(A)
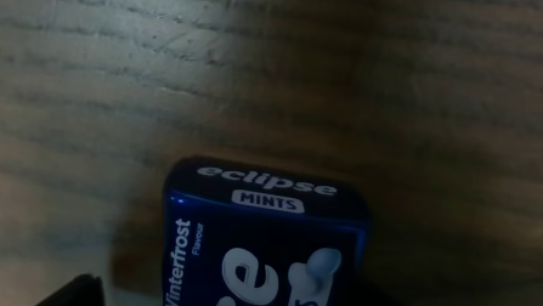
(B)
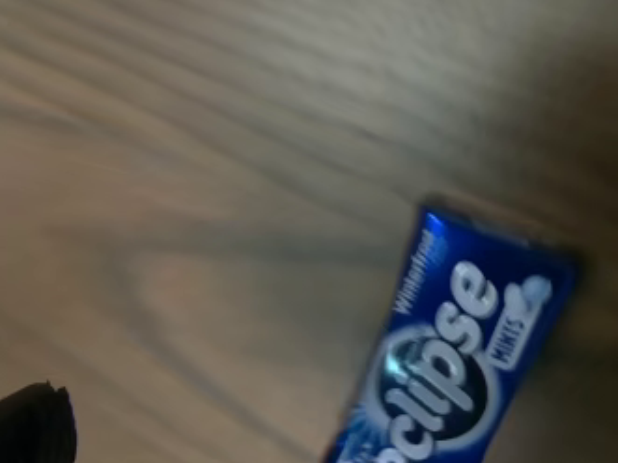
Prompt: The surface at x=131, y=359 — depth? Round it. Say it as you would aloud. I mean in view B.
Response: twenty centimetres

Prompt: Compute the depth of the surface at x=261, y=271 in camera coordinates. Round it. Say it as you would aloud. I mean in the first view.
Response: eight centimetres

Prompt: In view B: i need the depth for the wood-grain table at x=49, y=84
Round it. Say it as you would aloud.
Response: nineteen centimetres

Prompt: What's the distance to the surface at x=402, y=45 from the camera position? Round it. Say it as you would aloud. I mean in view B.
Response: fifteen centimetres

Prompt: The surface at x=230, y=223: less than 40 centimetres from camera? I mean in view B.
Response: yes

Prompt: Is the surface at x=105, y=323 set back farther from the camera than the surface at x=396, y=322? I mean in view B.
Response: yes

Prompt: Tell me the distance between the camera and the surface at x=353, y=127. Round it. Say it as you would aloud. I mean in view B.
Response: sixteen centimetres

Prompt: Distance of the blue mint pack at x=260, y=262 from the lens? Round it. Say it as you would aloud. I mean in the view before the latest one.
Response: seven centimetres

